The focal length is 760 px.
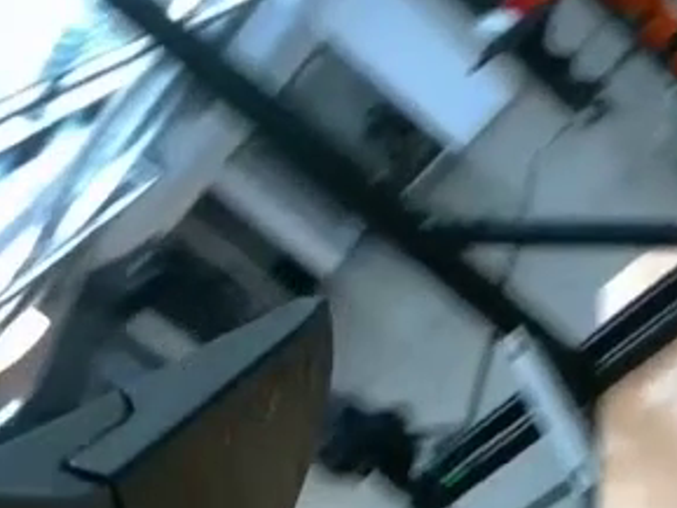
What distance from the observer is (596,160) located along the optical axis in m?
3.937

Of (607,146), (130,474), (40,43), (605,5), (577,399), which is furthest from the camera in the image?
(40,43)

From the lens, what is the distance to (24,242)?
5.135m

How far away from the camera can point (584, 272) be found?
3.059m

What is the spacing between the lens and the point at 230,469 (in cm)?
8.2

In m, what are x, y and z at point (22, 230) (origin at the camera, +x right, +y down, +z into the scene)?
(-1.872, -0.161, 5.122)

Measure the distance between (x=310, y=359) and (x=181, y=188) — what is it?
5.184m

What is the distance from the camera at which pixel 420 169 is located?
5.320 metres

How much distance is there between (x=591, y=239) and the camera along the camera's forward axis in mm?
623

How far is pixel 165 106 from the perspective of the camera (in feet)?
16.578

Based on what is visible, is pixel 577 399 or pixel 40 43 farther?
pixel 40 43

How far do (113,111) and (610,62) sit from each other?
11.160ft

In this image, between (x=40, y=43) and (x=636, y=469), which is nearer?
(x=636, y=469)

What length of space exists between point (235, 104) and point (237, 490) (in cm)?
57.8

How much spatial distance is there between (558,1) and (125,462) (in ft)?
9.839

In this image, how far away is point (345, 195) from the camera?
66.1 cm

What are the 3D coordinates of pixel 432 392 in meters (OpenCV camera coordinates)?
(0.455, 0.653, 3.638)

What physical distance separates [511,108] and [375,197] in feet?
15.495

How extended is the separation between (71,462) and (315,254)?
17.316 ft

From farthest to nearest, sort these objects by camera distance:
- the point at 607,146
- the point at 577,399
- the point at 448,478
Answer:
the point at 607,146, the point at 448,478, the point at 577,399

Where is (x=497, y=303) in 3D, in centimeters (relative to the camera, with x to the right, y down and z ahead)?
(14.6, 4.5, 68.3)

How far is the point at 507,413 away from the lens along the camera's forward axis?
802mm

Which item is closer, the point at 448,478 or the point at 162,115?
the point at 448,478
